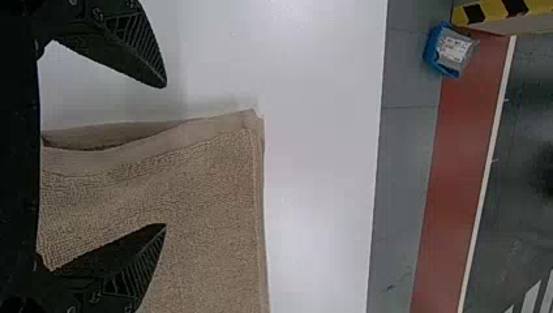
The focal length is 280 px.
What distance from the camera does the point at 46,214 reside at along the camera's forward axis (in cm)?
16.2

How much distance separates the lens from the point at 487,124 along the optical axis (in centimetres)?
220.0

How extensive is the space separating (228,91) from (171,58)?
0.162 ft

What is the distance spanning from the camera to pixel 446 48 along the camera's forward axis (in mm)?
1558

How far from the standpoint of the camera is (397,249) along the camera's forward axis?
1.875 metres

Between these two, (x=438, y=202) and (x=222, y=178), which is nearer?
(x=222, y=178)

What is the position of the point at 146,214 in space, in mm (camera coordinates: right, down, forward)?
(-92, 42, 200)

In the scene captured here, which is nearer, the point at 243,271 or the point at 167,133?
the point at 167,133

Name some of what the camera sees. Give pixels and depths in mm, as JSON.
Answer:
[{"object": "towel", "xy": [215, 196], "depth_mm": 230}]

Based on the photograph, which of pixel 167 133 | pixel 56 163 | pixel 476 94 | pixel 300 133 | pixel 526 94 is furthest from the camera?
pixel 526 94

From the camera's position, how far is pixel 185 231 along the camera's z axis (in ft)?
0.723

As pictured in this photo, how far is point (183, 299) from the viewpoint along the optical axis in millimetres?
221

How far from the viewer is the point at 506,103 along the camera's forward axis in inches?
90.95

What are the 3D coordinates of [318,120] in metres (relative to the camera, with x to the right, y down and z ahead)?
(0.042, -0.035, 0.283)

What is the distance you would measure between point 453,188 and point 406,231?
0.574 metres

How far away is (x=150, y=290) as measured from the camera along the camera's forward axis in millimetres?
208

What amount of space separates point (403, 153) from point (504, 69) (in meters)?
1.284

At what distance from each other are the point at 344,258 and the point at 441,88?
5.882 feet
